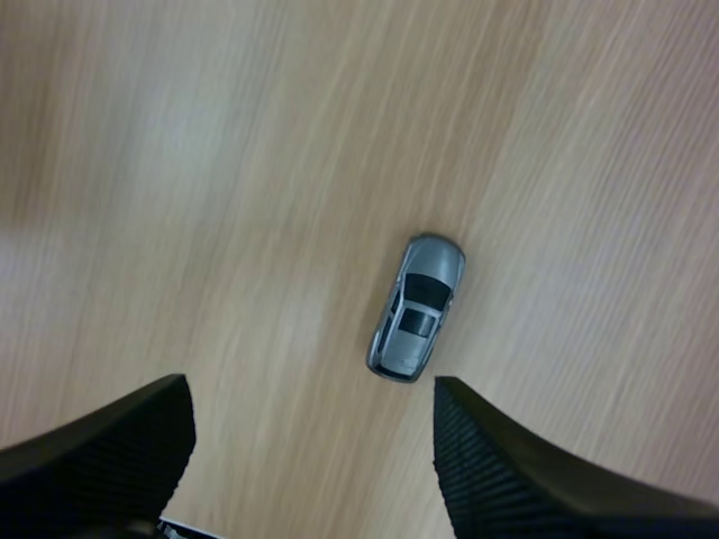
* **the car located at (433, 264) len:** 2.6 inches
